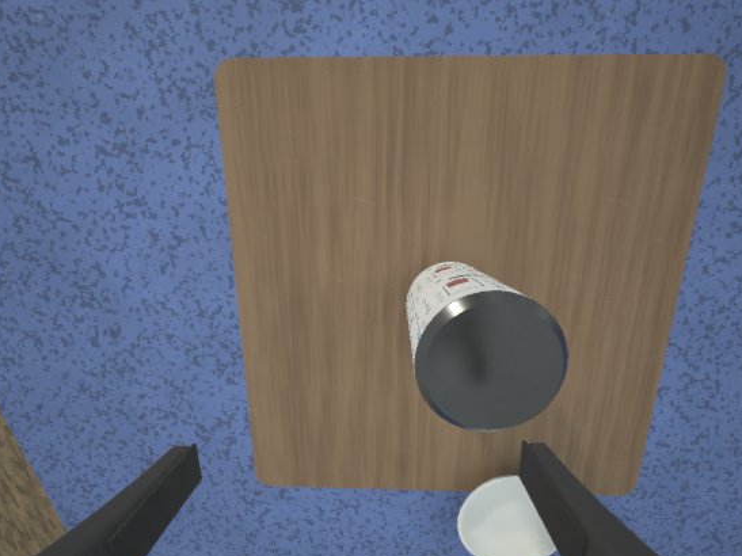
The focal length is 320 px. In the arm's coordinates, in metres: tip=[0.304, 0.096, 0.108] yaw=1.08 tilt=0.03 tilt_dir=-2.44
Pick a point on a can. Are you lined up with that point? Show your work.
Can: at (482, 349)
Spot straight below the gripper: (380, 323)
Offset right in the image ~ 0.049 m
Offset up in the image ~ 0.026 m (measured parallel to the ground, though from here the point appears below the landing spot)
Image right, in the arm's axes = (cos(yaw), sin(yaw)) = (cos(1.08), sin(1.08)) = (0.471, 0.882)
Image up, in the arm's axes = (-sin(yaw), cos(yaw)) = (-0.882, 0.471)
Move = offset right * image right + offset up * image up = 0.049 * (0.471, 0.882) + 0.026 * (-0.882, 0.471) = (0.000, 0.055) m
Target = tip + move = (0.304, 0.096) + (0.000, 0.055) = (0.304, 0.151) m
Distance to move = sqrt(0.000**2 + 0.055**2) = 0.055 m
Lined up (within 0.02 m)? 0.055 >= 0.02, so no
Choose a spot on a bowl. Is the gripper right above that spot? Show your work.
Bowl: at (503, 525)
Spot straight below the gripper: (380, 323)
Offset right in the image ~ 0.112 m
Offset up in the image ~ -0.194 m
Image right, in the arm's axes = (cos(yaw), sin(yaw)) = (cos(1.08), sin(1.08)) = (0.471, 0.882)
Image up, in the arm's axes = (-sin(yaw), cos(yaw)) = (-0.882, 0.471)
Move = offset right * image right + offset up * image up = 0.112 * (0.471, 0.882) + (-0.194) * (-0.882, 0.471) = (0.224, 0.007) m
Target = tip + move = (0.304, 0.096) + (0.224, 0.007) = (0.528, 0.103) m
Distance to move = sqrt(0.224**2 + 0.007**2) = 0.224 m
Lined up (within 0.02 m)? 0.224 >= 0.02, so no
